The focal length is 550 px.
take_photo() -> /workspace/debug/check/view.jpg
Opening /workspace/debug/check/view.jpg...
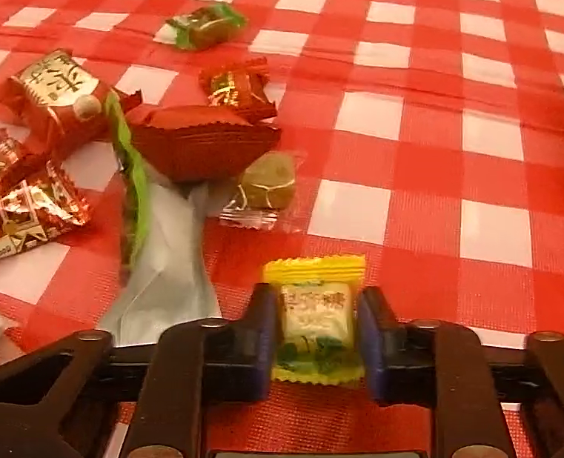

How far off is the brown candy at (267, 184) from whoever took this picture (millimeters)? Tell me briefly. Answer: Looks like 195 mm.
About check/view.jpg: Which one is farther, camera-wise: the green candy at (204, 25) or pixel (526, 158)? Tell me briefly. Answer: I think the green candy at (204, 25).
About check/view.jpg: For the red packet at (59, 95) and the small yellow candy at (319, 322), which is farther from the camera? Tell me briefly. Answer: the red packet
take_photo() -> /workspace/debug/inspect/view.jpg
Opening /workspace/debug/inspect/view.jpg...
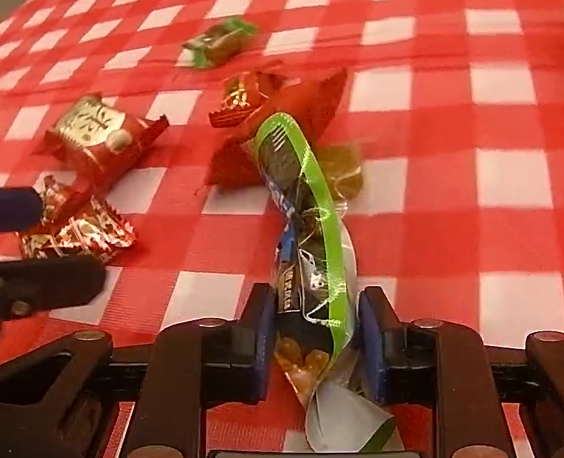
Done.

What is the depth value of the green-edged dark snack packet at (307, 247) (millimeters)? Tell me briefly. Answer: I'd say 144 mm.
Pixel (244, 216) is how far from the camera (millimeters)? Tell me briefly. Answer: That's 219 mm.
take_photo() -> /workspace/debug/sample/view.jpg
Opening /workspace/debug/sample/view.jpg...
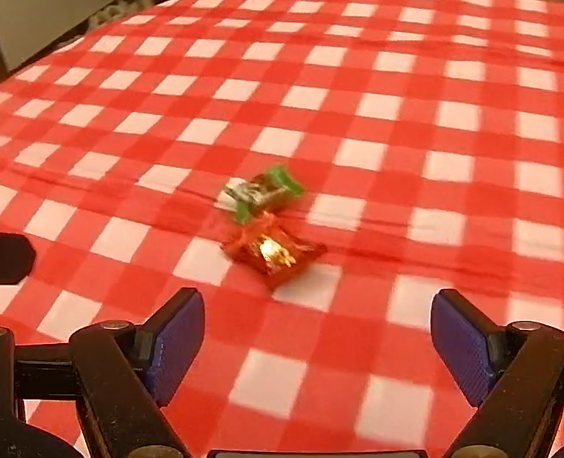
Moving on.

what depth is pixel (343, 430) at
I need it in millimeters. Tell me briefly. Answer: I'd estimate 212 mm.
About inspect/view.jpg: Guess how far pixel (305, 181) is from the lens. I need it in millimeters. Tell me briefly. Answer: Roughly 150 mm from the viewpoint.
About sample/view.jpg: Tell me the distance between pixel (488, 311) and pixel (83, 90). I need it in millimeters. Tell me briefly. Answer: They're about 362 mm apart.
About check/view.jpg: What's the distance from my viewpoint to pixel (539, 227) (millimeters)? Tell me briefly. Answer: About 195 mm from the camera.
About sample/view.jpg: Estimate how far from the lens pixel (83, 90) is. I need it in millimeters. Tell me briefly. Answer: Somewhere near 438 mm.
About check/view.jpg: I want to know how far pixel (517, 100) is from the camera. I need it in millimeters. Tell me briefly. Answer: It's roughly 245 mm from the lens.
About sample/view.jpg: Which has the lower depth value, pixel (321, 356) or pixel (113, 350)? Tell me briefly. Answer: Pixel (113, 350) is closer to the camera.
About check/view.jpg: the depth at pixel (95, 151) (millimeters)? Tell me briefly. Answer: Roughly 228 mm from the viewpoint.
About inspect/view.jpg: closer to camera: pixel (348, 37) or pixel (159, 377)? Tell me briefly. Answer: I'd say pixel (159, 377).
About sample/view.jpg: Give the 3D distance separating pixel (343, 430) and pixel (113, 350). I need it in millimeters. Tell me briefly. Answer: That's roughly 147 mm.
